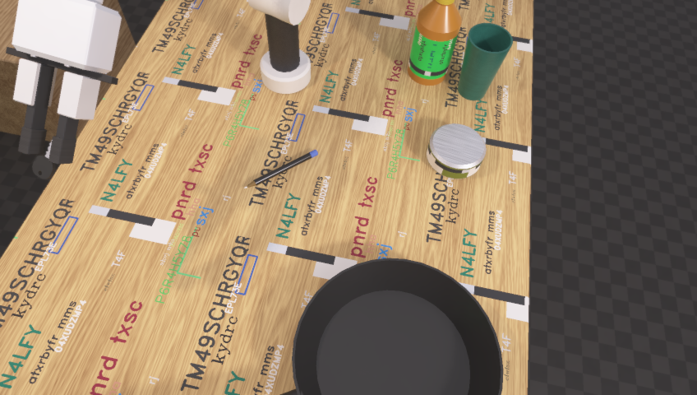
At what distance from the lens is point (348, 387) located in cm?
58.3

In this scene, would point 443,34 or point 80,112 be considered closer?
point 80,112

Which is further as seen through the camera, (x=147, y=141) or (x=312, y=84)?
(x=312, y=84)

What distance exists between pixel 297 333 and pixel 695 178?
6.470ft

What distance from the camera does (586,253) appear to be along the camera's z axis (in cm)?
173.8

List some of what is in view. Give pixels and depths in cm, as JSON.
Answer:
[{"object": "can", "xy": [455, 151], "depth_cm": 73.5}, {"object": "key", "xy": [43, 165], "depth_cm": 45.9}, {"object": "pen", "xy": [283, 169], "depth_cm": 73.5}, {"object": "cup", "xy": [482, 61], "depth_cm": 75.4}]

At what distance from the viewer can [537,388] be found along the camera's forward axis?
149.0cm

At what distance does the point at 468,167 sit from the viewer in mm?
724

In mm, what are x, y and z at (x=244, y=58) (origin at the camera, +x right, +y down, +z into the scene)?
(-181, -242, 864)

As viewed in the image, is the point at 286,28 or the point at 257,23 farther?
the point at 257,23

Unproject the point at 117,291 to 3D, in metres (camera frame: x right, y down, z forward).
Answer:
(-0.294, 0.120, 0.634)

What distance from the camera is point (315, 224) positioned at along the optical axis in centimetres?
69.9

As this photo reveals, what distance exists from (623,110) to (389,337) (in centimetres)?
193.6

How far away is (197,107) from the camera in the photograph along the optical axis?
80.0 centimetres

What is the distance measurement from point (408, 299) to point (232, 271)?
234mm

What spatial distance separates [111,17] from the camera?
0.436 m

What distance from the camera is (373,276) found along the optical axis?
634 mm

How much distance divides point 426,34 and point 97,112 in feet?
1.739
